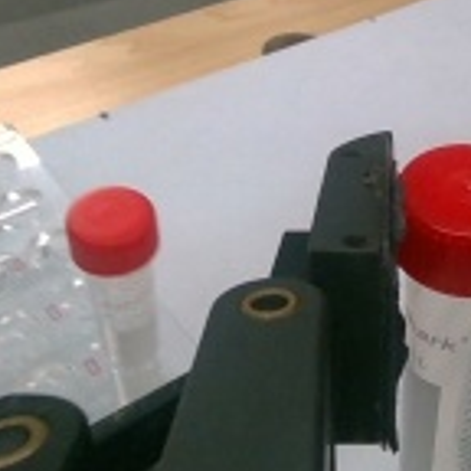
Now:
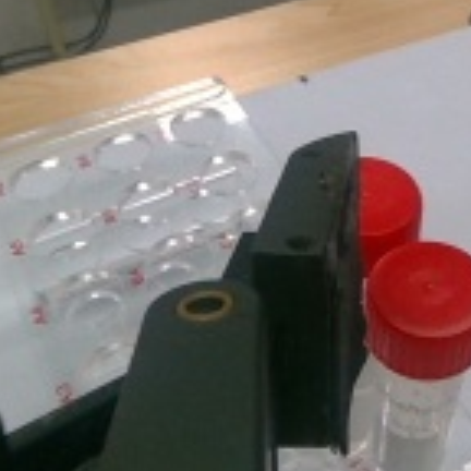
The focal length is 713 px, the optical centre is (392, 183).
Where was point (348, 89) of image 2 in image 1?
[147, 122]
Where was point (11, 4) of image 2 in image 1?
out of view
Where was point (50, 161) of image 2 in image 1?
out of view
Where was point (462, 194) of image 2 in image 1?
[252, 207]
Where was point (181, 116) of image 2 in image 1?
out of view
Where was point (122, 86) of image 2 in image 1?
out of view
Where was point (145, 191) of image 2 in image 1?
out of view
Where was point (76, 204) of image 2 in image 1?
out of view
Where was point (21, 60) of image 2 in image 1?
out of view
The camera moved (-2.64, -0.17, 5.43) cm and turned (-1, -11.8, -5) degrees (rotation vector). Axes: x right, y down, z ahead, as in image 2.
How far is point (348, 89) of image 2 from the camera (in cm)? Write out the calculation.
In image 1: (147, 122)
Lens distortion: small
Without the rotation = (147, 122) rotated by (1, 11.8, 5) degrees = (308, 99)
Shift in x = 308 - 348 = -40 px
Pixels from centre = 308 - 392 = -84 px
Depth = (focal length * move right - pixels from centre * move ahead) / shift = (713 * (-2.64) - (-84) * 5.43) / (-40) = (-1882.32 - (-456.12)) / (-40) = -1426.2 / (-40) = 35.7 cm
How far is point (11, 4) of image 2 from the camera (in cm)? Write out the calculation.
In image 1: out of view, so can't triangulate
Depth ~ 168.9 cm
